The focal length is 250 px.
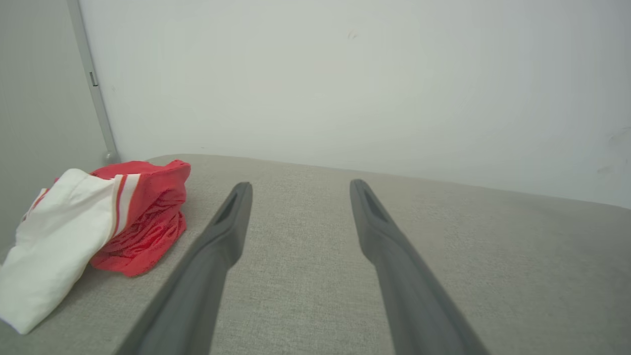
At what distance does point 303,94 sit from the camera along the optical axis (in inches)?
24.14

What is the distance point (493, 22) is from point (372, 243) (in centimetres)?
68.2

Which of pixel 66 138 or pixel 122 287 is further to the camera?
pixel 66 138

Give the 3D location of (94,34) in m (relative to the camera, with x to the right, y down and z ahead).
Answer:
(-0.557, -0.361, 0.577)

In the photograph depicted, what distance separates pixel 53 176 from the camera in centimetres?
54.7

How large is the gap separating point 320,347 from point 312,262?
0.083 metres

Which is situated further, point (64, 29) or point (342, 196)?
point (64, 29)

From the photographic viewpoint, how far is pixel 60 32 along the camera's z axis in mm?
514

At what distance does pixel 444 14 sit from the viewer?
0.519 m

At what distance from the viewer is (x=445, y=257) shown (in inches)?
11.61

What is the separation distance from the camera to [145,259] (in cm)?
23.9

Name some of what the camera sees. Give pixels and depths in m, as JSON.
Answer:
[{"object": "garment", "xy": [96, 223], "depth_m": 0.211}]

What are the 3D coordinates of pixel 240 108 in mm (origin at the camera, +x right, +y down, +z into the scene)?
(-197, -181, 642)

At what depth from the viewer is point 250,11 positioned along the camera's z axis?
21.25 inches

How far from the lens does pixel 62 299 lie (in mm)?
205

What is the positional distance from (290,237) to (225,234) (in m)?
0.226

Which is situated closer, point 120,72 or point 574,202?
point 574,202

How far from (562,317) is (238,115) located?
0.686m
